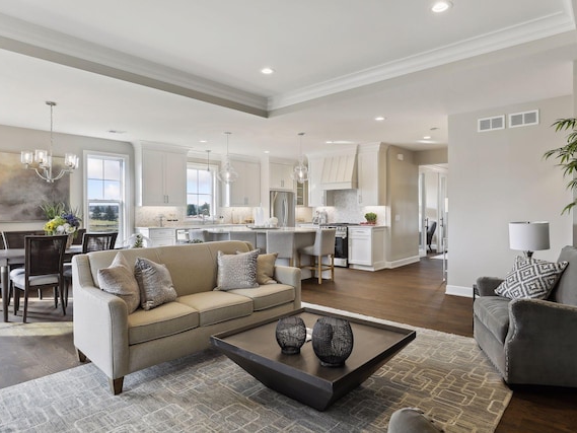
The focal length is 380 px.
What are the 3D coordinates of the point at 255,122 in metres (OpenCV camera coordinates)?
(-0.53, -1.48, 5.87)

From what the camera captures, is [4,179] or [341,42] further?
[4,179]

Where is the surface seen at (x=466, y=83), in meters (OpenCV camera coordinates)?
(1.96, -1.47, 4.20)

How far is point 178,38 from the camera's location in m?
3.59

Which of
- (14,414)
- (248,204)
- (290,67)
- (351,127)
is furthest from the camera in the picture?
(248,204)

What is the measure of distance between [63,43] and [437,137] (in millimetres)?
6230

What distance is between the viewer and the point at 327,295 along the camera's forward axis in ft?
18.0

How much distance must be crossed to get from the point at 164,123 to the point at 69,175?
222 cm

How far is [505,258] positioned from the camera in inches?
200

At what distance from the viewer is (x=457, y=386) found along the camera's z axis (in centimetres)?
264

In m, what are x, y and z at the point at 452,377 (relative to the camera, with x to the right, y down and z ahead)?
(1.19, 1.17, 2.77)

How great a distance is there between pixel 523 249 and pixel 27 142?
7.24 meters

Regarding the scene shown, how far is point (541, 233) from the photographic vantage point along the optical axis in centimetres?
360

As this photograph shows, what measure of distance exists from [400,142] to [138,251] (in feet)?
20.1

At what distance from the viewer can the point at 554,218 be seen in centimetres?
473

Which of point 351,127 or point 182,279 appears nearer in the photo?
point 182,279

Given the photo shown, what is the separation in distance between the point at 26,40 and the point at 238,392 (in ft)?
11.5

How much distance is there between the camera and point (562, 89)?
4441mm

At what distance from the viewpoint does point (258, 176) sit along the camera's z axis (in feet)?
32.0

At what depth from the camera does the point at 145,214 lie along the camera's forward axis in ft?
25.1

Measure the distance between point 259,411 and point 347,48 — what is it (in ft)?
11.2

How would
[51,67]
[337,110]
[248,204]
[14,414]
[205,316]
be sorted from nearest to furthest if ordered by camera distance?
[14,414] → [205,316] → [51,67] → [337,110] → [248,204]

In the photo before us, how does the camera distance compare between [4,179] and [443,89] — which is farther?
[4,179]
